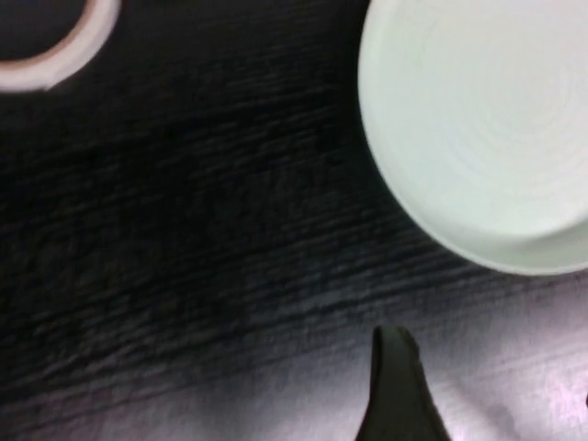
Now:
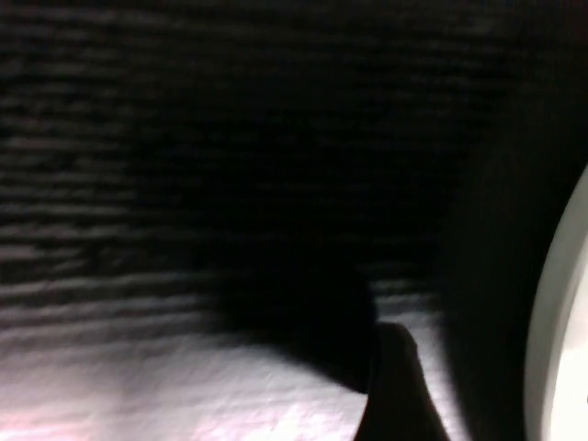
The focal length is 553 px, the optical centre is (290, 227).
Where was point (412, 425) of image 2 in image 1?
on the gripper
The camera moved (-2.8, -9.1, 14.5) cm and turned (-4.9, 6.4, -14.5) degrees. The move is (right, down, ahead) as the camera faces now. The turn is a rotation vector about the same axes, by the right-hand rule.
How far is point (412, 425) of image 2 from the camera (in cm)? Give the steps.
Match in image 1: it moves with the camera, so can't triangulate
Depth: about 7.2 cm
